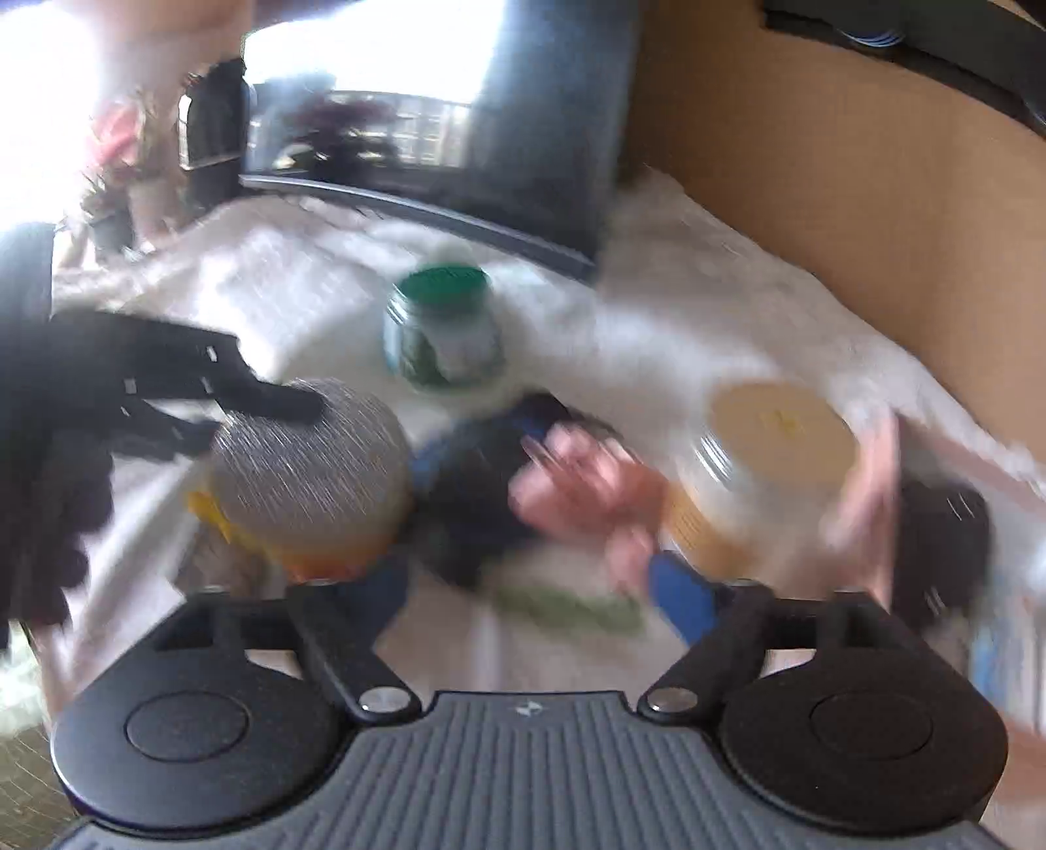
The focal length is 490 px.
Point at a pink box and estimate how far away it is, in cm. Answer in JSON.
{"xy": [877, 484], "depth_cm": 21.9}
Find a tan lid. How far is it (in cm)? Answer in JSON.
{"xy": [765, 471], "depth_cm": 16.2}
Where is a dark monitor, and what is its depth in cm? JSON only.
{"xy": [425, 112], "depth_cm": 35.0}
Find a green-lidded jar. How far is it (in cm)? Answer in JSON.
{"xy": [445, 327], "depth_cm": 30.6}
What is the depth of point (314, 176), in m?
0.520
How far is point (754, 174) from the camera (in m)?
0.313
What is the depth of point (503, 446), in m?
0.267
